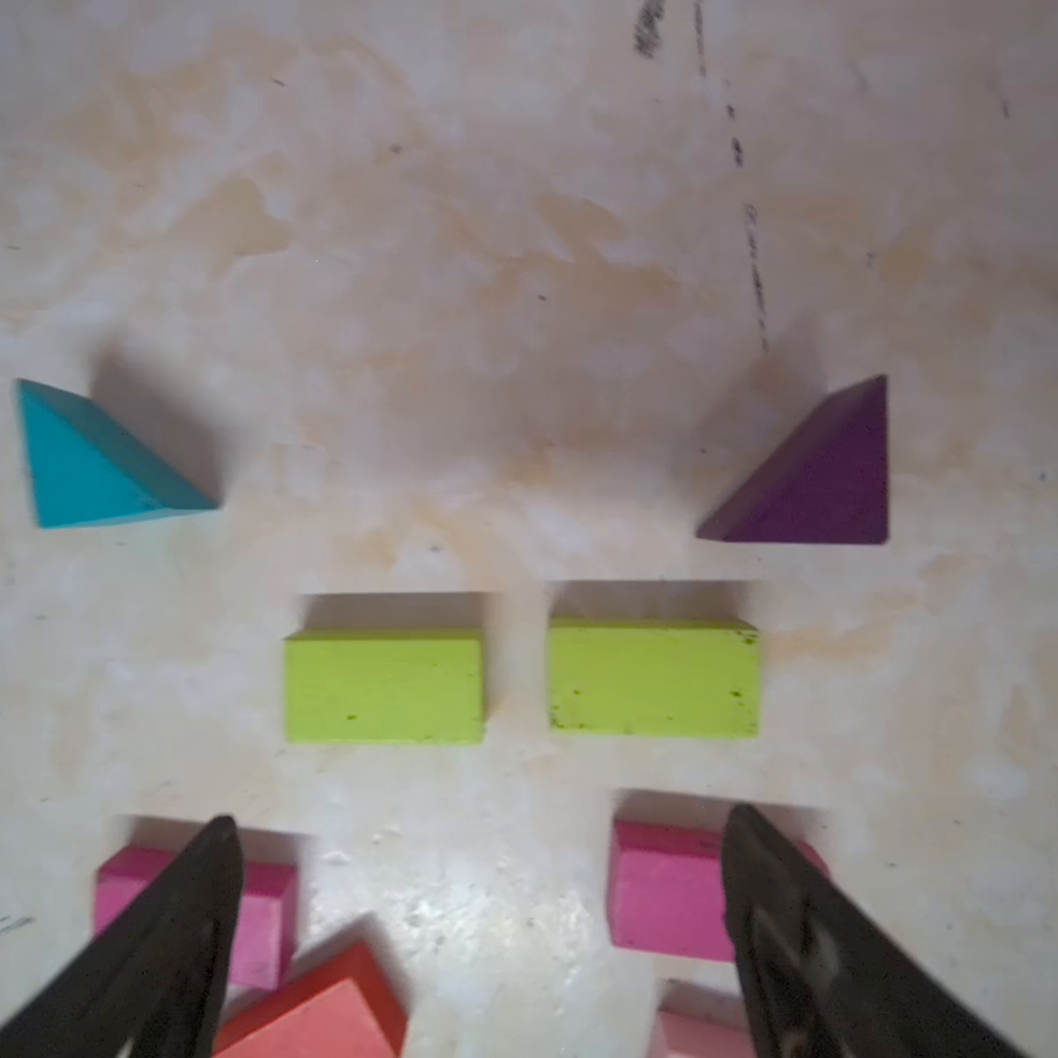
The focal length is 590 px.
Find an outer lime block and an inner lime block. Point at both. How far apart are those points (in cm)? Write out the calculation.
Outer lime block: pixel (653, 679), depth ≈ 17.1 cm
Inner lime block: pixel (385, 687), depth ≈ 17.6 cm
Offset in the image plane ≈ 7.8 cm
Depth offset = 17.6 − 17.1 = 0.5 cm
Straight-line distance = √(offset in the image plane² + depth offset²) = √(7.8² + 0.5²) = 7.8 cm
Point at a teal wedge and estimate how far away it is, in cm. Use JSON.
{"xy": [97, 462], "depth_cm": 16.8}
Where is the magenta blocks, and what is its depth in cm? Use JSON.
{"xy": [665, 883], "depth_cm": 17.0}
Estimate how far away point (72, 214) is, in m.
0.200
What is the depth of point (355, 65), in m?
0.193
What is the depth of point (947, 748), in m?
0.179
